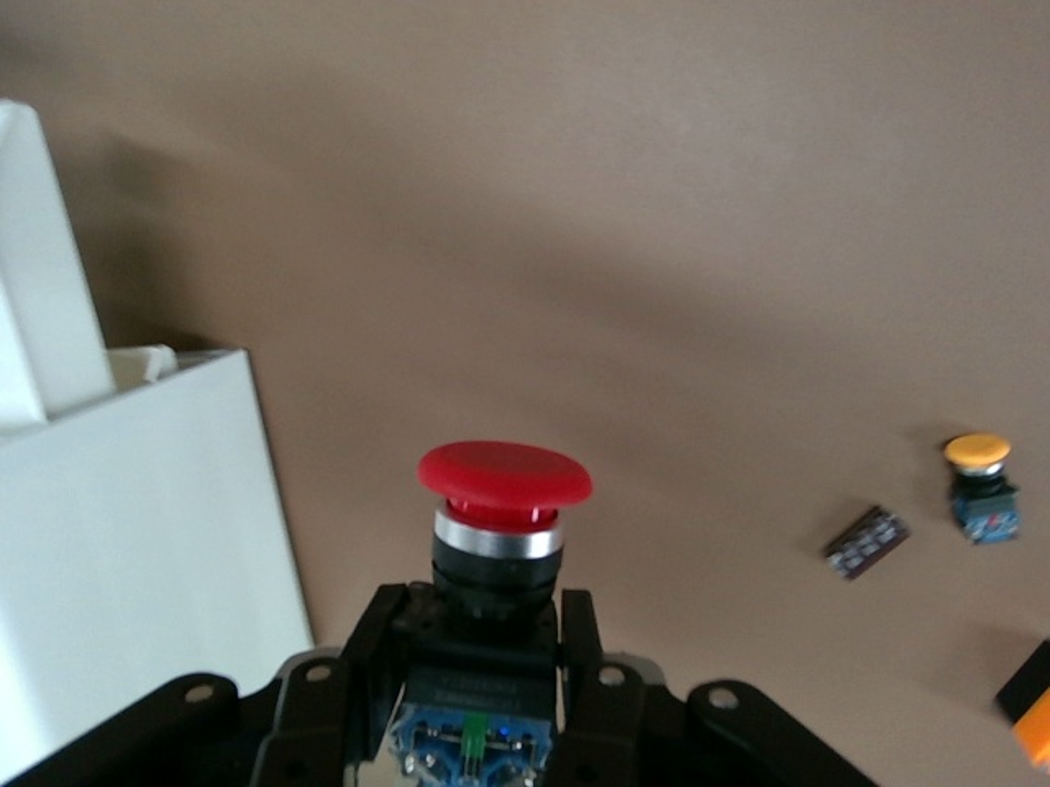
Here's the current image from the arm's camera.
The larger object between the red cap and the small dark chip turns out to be the small dark chip.
